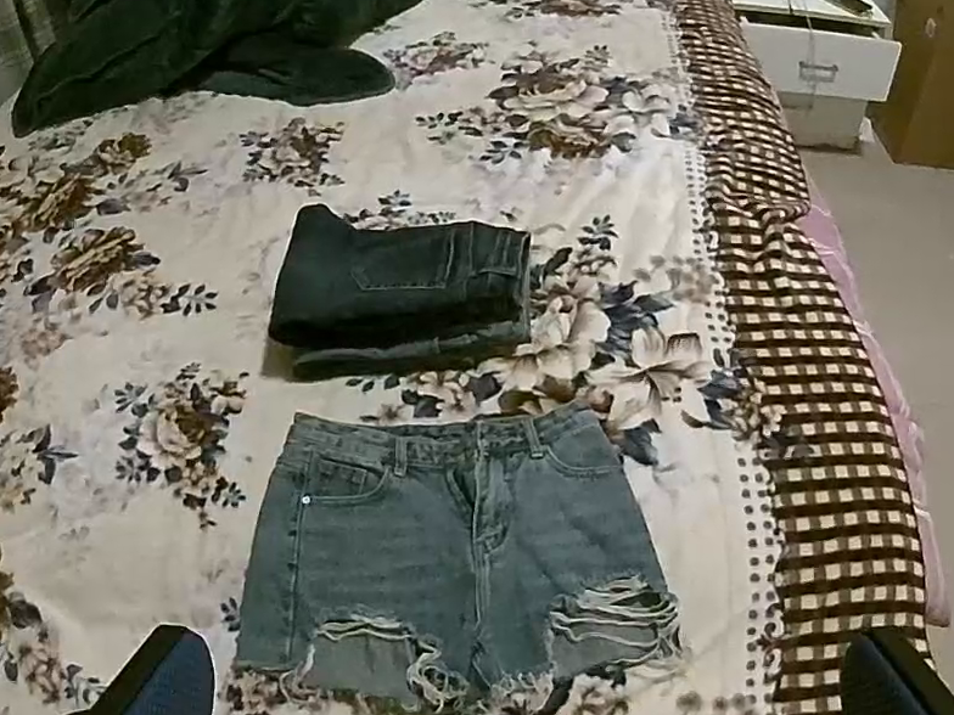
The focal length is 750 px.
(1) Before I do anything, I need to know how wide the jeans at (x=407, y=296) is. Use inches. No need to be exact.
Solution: About 7 in across.
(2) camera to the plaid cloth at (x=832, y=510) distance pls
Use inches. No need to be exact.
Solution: 29 in.
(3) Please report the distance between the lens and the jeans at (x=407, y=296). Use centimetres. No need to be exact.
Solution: About 92 cm from the camera.
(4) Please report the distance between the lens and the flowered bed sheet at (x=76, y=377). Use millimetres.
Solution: The depth is 998 mm.
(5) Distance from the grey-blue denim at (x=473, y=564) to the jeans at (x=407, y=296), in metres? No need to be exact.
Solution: Roughly 0.36 m.
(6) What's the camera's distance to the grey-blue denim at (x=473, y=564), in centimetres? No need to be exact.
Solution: Approximately 74 cm.
